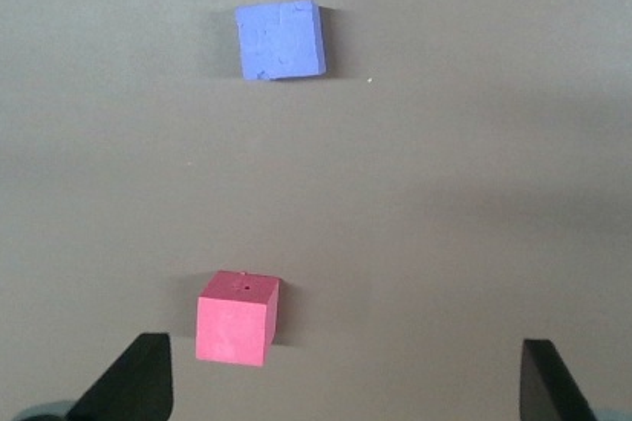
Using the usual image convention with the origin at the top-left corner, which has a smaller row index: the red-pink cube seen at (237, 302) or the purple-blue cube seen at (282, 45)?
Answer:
The purple-blue cube.
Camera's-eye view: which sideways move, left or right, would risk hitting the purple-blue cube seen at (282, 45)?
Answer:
Left.
